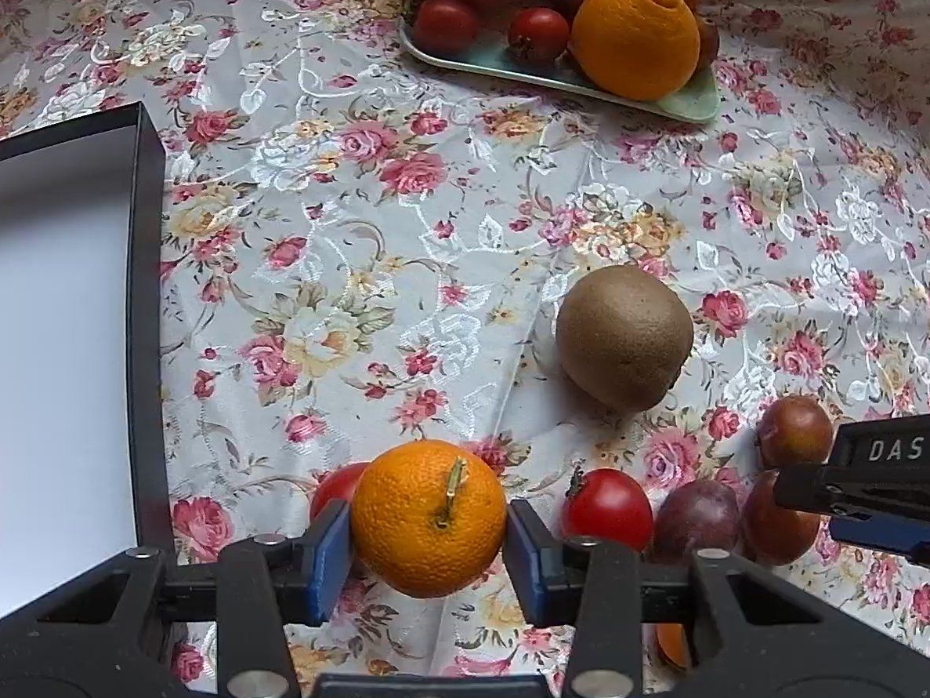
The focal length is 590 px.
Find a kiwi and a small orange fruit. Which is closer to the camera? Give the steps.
Kiwi: pixel (624, 331), depth ≈ 19.9 cm
Small orange fruit: pixel (428, 504), depth ≈ 13.0 cm
Compare the depths: 13.0 < 19.9
Answer: small orange fruit
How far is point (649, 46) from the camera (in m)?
0.237
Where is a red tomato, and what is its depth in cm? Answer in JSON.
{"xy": [607, 504], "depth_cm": 19.7}
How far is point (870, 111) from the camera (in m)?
0.322
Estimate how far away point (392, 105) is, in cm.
26.7
